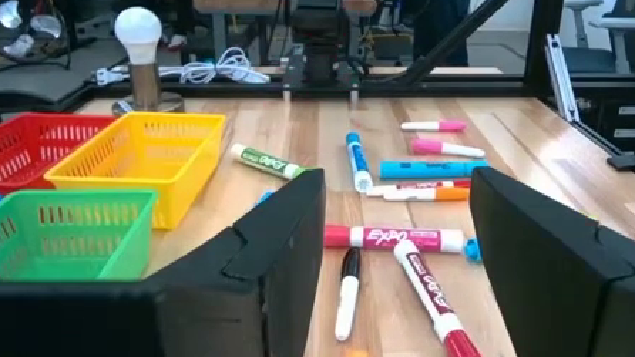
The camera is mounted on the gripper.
Which way in the image, up or down, should the robot move the blue marker seen at column 393, row 169 to put it at the pink marker seen at column 447, row 326?
down
Horizontally in the frame, is the hand to the right or left of the pink marker seen at column 447, row 326?
left
Does the blue marker seen at column 393, row 169 have to move farther from or closer to the camera to get to the pink marker seen at column 447, row 326?
closer
